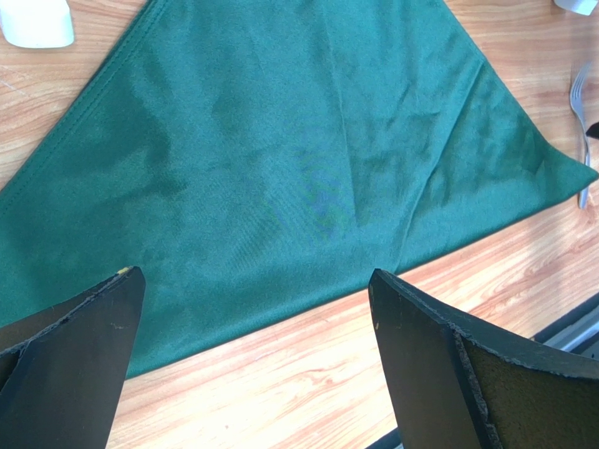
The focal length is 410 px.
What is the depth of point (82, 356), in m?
0.097
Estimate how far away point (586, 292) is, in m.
0.499
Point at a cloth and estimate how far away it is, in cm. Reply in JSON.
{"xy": [294, 144], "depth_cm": 28.0}
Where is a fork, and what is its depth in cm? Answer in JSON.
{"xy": [578, 85], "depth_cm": 45.5}
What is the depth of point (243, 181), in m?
0.263
